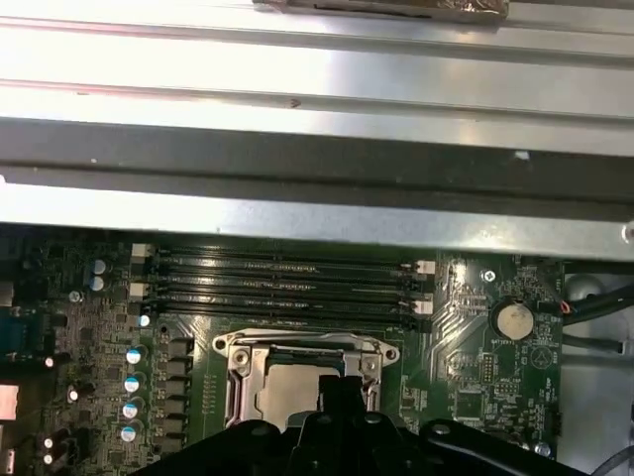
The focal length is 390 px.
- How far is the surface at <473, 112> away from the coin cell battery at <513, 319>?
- 12.7 centimeters
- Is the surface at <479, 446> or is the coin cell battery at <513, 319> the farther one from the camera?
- the coin cell battery at <513, 319>
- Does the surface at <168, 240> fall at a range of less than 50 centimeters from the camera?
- yes
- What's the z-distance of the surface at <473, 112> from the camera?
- 24.3 centimeters
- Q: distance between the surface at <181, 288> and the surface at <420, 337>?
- 13.4 centimeters
